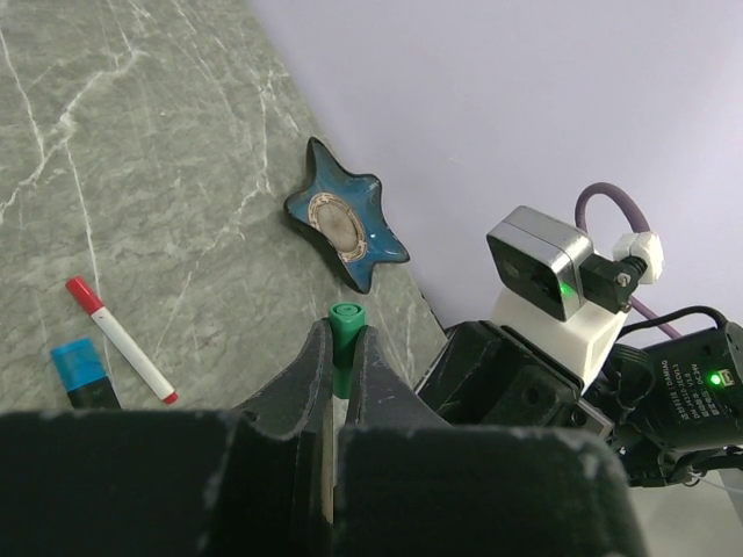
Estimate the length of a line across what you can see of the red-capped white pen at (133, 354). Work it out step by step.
Physical span ≈ 12.4 cm
Endpoints: (70, 278), (173, 401)
Span in pixels = √((173 − 70)² + (401 − 278)²) = 160 px
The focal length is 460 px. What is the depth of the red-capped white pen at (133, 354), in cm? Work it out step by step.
Distance from the camera = focal length × physical span ÷ span in pixels = 460 × 12.4 ÷ 160 = 35.6 cm
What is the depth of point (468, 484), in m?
0.032
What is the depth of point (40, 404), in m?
0.306
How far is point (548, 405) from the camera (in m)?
0.181
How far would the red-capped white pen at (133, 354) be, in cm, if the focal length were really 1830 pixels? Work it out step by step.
Distance from the camera = focal length × physical span ÷ span in pixels = 1830 × 12.4 ÷ 160 = 141.8 cm
